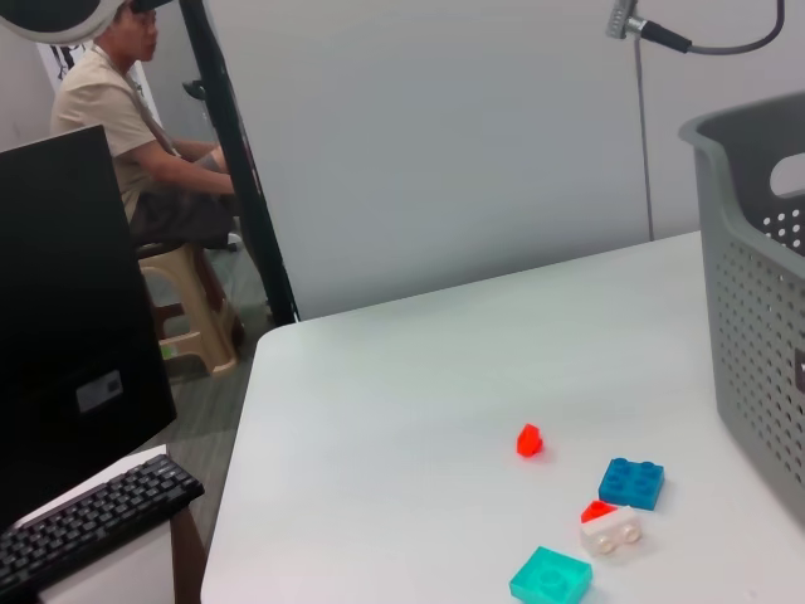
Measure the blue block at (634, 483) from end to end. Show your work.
Real size ≈ 3.2 cm
Edge pixels: (604, 479), (660, 488)
Size in the image = √((660 − 604)² + (488 − 479)²) = 57 px
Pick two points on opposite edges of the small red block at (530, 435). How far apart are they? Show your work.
Real size ≈ 2.1 cm
Edge pixels: (530, 424), (530, 456)
Size in the image = 456 − 424 = 32 px
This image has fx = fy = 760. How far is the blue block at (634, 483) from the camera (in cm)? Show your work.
Depth = focal length × real size / size in the image = 760 × 3.2 / 57 = 42.7 cm
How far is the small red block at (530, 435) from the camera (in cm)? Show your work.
Depth = focal length × real size / size in the image = 760 × 2.1 / 32 = 49.9 cm
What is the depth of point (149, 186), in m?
2.31
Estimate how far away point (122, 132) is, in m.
2.09
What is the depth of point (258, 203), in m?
1.19
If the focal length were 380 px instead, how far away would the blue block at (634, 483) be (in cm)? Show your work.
Depth = focal length × real size / size in the image = 380 × 3.2 / 57 = 21.3 cm
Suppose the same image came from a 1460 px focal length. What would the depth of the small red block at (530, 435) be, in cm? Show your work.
Depth = focal length × real size / size in the image = 1460 × 2.1 / 32 = 95.8 cm
